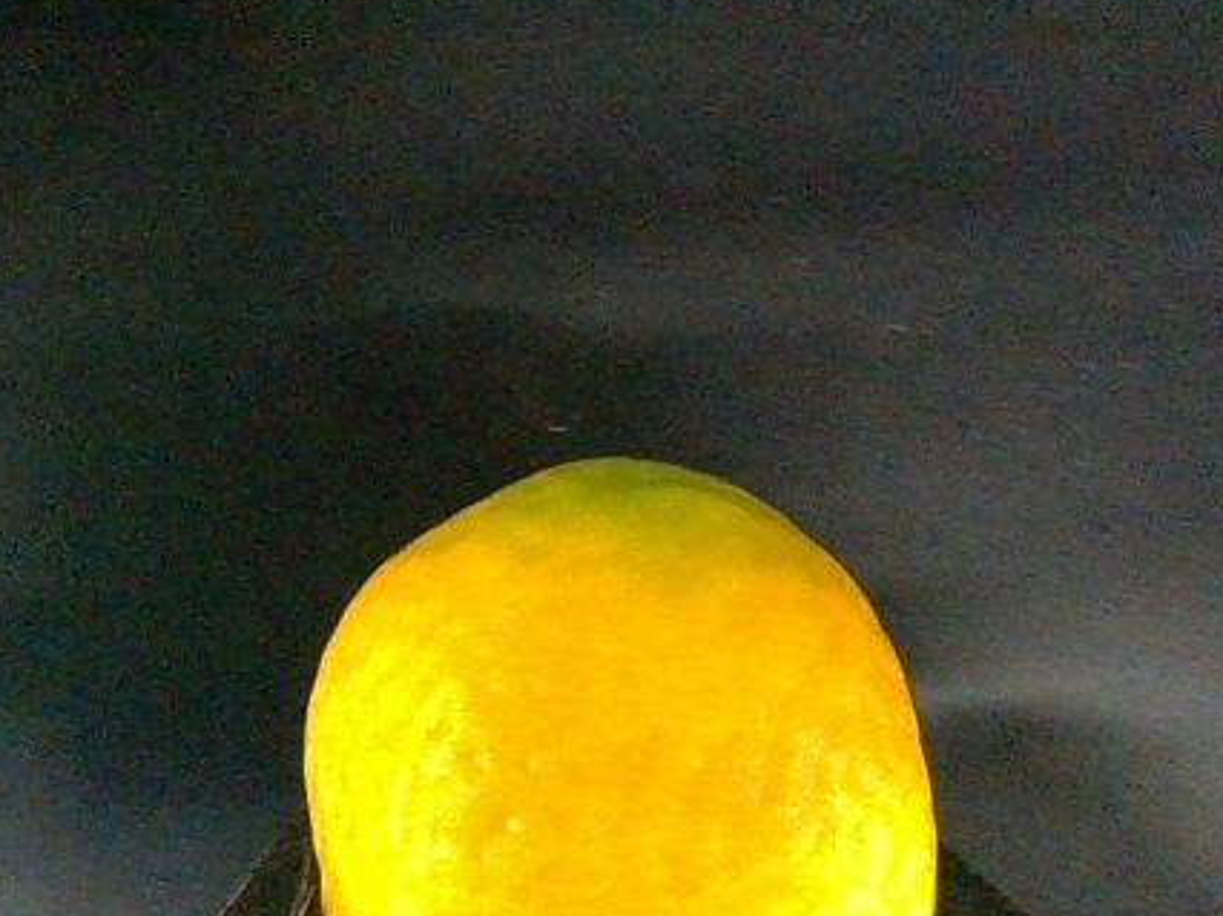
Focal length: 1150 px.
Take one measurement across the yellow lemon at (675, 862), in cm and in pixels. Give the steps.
True span ≈ 4.4 cm
Edges: (317, 862), (934, 862)
Apparent span = 934 - 317 = 617 px
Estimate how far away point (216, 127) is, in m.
0.13
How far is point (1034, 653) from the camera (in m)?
0.14
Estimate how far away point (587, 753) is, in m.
0.07
